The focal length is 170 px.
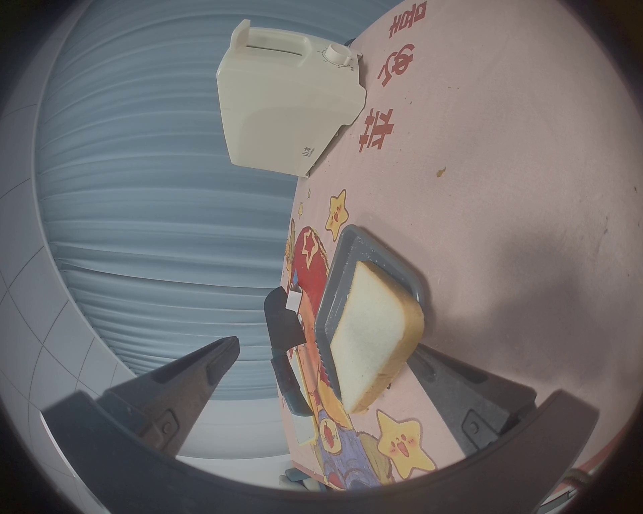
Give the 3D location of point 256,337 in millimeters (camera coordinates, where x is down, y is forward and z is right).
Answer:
(743, 1461, -605)

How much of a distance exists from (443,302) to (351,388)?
3.33 inches

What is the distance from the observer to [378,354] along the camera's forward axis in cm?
8.6

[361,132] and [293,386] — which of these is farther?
[293,386]

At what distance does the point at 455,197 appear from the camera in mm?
73

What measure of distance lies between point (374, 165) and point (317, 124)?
0.10 metres

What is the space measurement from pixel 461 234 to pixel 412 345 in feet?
0.20

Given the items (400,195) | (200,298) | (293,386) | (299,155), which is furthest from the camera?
(200,298)

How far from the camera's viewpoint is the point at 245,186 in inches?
30.20

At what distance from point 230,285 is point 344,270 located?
1.09 meters

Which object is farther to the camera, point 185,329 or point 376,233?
point 185,329

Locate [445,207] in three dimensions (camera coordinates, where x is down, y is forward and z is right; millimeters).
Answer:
(-26, 78, 66)

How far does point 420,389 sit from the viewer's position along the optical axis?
80 mm

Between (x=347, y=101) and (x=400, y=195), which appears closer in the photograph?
(x=400, y=195)

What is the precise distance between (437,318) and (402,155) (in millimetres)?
110

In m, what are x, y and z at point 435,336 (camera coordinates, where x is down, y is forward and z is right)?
(0.044, 0.079, 0.062)

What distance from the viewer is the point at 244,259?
1.00 metres

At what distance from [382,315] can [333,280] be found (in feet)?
0.33

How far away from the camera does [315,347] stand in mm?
247

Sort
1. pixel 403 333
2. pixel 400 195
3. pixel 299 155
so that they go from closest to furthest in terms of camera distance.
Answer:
pixel 403 333, pixel 400 195, pixel 299 155

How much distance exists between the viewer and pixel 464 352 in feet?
0.20

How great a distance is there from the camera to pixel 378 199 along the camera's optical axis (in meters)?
0.13

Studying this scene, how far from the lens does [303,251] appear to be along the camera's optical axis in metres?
0.34
